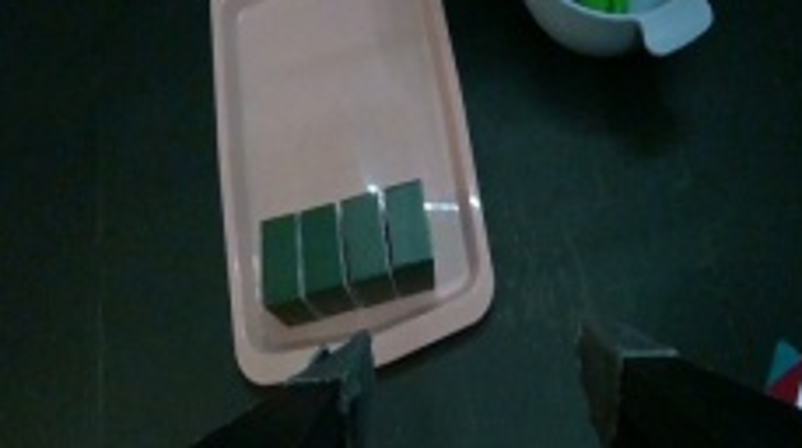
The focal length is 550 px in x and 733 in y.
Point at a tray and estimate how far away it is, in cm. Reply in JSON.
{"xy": [337, 78], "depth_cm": 35.8}
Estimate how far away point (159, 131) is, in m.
0.355
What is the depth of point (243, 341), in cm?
31.0
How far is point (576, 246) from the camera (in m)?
0.327
